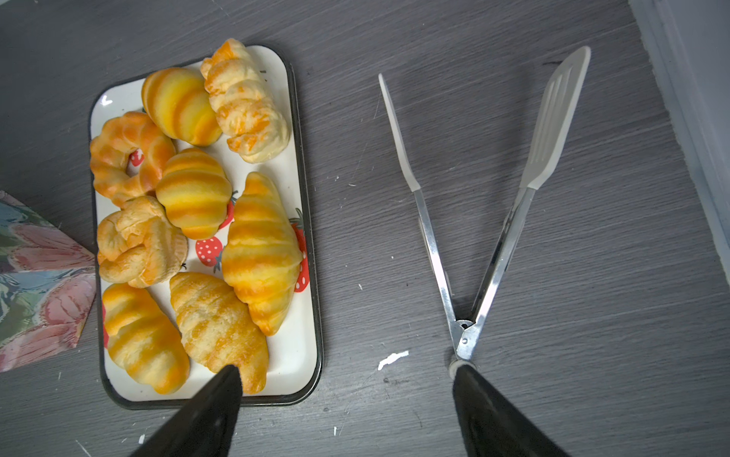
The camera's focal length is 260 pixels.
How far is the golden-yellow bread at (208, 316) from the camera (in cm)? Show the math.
Actual size ≈ 13.6 cm
Endpoints: (182, 272), (254, 393)
Apparent size = √((254 − 182)² + (393 − 272)²) = 141 px
Depth = focal length × actual size / apparent size = 260 × 13.6 / 141 = 25.1 cm
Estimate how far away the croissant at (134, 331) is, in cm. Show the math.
Actual size ≈ 13.0 cm
Endpoints: (104, 292), (178, 388)
Apparent size = √((178 − 104)² + (388 − 292)²) = 121 px
Depth = focal length × actual size / apparent size = 260 × 13.0 / 121 = 27.9 cm
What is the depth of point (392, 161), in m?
0.26
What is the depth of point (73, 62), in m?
0.35
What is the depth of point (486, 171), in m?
0.24
